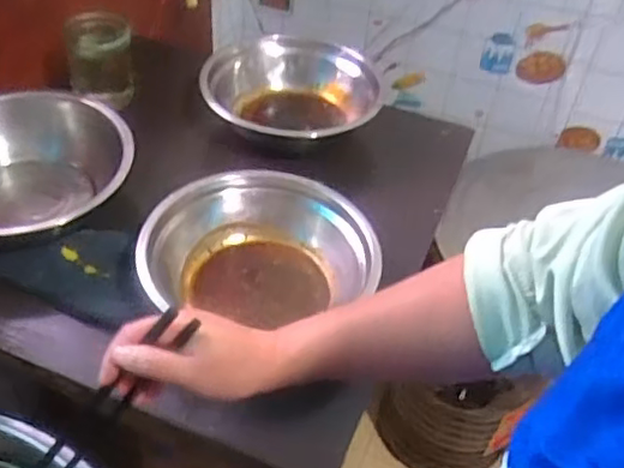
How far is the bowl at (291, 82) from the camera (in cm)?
96.1
